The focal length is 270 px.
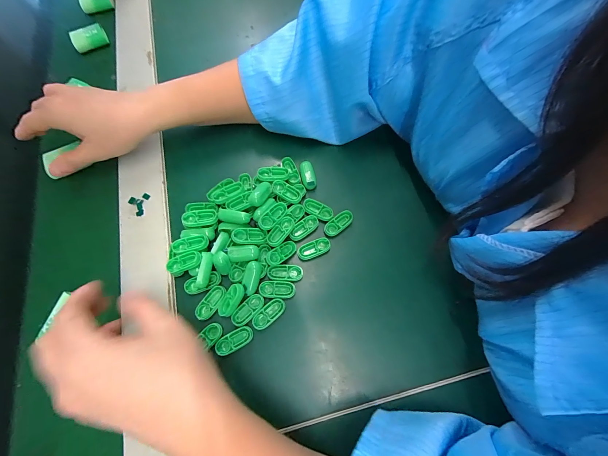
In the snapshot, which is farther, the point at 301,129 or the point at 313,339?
the point at 313,339

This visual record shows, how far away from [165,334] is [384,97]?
0.876 ft

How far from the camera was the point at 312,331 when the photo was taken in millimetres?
339

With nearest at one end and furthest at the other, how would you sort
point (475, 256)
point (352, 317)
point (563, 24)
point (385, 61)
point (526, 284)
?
point (563, 24) < point (526, 284) < point (475, 256) < point (385, 61) < point (352, 317)

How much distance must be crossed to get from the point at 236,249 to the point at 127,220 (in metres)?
0.133

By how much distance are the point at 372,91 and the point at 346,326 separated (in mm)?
261

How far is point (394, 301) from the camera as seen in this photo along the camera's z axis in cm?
31.7

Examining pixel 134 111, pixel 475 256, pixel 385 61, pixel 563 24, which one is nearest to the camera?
pixel 563 24

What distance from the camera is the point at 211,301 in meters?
0.252

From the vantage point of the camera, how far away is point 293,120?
0.948 feet

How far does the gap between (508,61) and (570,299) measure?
14.5 centimetres

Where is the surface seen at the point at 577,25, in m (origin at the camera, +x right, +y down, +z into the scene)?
(0.144, -0.107, 0.141)

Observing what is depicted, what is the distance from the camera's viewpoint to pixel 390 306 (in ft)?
1.043

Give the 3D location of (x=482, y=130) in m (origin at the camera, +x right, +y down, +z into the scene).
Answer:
(0.138, -0.075, 0.206)

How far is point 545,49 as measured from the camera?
150 mm

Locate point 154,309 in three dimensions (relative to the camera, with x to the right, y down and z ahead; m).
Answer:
(-0.107, 0.058, 0.192)

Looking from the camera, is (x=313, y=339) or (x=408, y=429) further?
(x=313, y=339)

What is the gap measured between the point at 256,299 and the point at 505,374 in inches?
8.09

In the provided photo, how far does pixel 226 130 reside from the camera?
320 mm

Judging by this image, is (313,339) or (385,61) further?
(313,339)

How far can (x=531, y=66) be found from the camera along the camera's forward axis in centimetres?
15.7

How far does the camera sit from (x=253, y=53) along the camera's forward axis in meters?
0.274

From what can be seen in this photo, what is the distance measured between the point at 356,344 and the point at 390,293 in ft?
0.236
